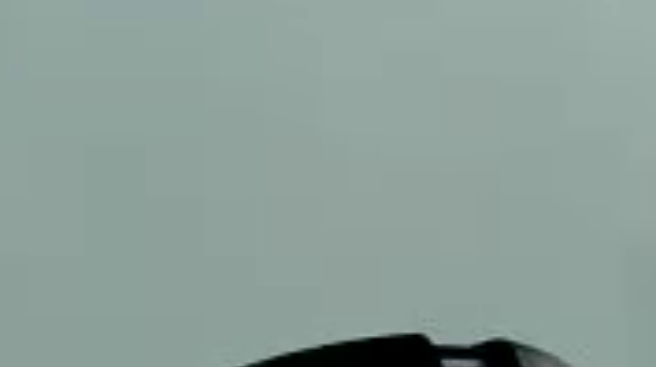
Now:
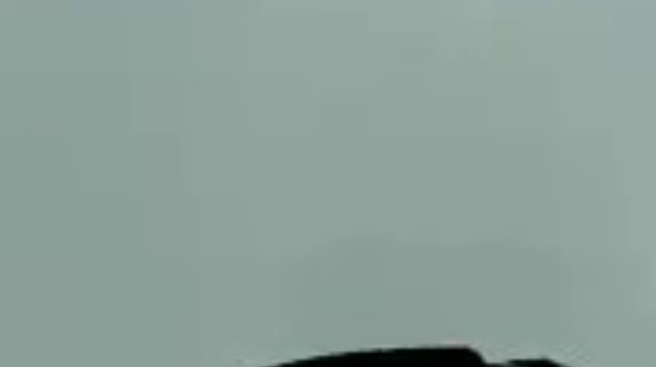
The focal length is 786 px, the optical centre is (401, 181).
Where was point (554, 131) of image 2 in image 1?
[611, 127]
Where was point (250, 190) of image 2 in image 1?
[305, 216]
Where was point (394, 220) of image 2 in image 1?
[452, 231]
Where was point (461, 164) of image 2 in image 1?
[517, 170]
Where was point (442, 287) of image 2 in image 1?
[503, 292]
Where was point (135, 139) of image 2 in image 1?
[190, 178]
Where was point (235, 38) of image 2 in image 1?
[283, 71]
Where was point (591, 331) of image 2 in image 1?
out of view
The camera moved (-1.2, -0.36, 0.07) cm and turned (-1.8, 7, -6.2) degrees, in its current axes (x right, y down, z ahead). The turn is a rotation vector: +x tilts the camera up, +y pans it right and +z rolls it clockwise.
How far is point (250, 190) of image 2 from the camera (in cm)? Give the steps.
Match in image 1: (305, 216)
Lens distortion: small
With the camera's turn undone = (305, 216) rotated by (1.8, -7, 6.2) degrees = (204, 176)
Shift in x = 204 - 250 = -46 px
Pixels from centre = 204 - 401 = -197 px
Depth = (focal length * move right - pixels from centre * move ahead) / shift = (786 * (-1.2) - (-197) * 0.07) / (-46) = (-943.2 - (-13.79)) / (-46) = -929.41 / (-46) = 20.2 cm
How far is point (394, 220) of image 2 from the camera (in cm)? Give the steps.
Match in image 1: (452, 231)
Lens distortion: small
With the camera's turn undone = (452, 231) rotated by (1.8, -7, 6.2) degrees = (352, 206)
Shift in x = 352 - 394 = -42 px
Pixels from centre = 352 - 401 = -49 px
Depth = (focal length * move right - pixels from centre * move ahead) / shift = (786 * (-1.2) - (-49) * 0.07) / (-42) = (-943.2 - (-3.43)) / (-42) = -939.77 / (-42) = 22.4 cm
